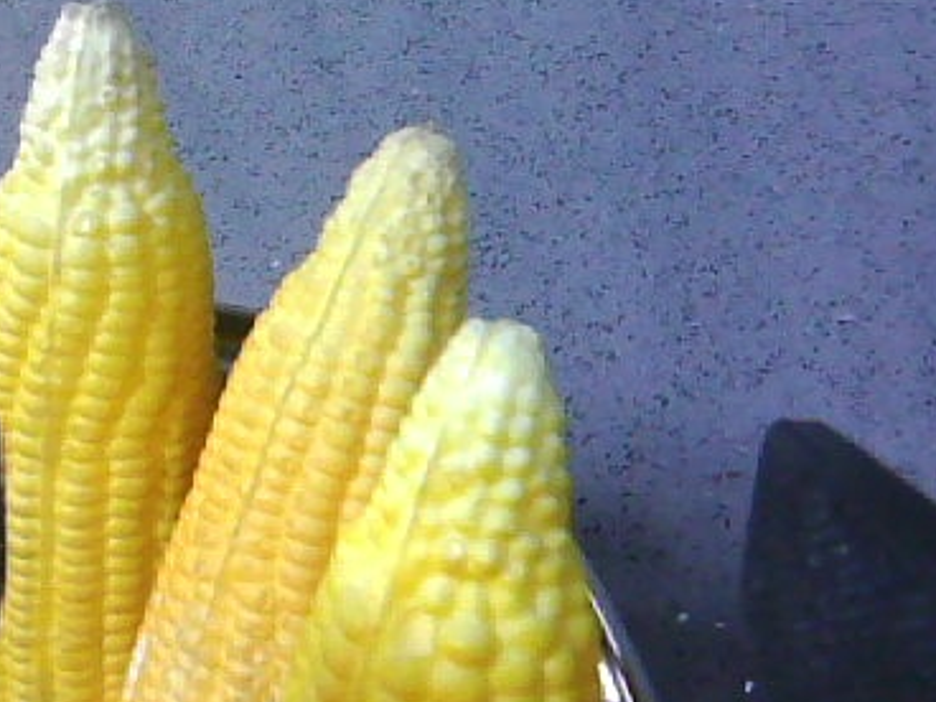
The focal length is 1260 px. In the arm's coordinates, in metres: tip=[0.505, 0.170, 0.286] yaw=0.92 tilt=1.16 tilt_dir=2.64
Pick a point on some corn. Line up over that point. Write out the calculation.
Corn: at (95, 375)
Where the gripper would land: (494, 697)
Offset right in the image ≈ -0.068 m
Offset up in the image ≈ 0.066 m
Image right, in the arm's axes = (cos(yaw), sin(yaw)) = (cos(0.92), sin(0.92)) = (0.606, 0.796)
Image up, in the arm's axes = (-sin(yaw), cos(yaw)) = (-0.796, 0.606)
Move = offset right × image right + offset up × image up = -0.068 × (0.606, 0.796) + 0.066 × (-0.796, 0.606) = (-0.094, -0.014) m
Target = tip + move = (0.505, 0.170) + (-0.094, -0.014) = (0.411, 0.156) m
Distance to move = √((-0.094)² + (-0.014)²) = 0.095 m
Lined up already (within 0.02 m)? 0.095 ≥ 0.02, so no
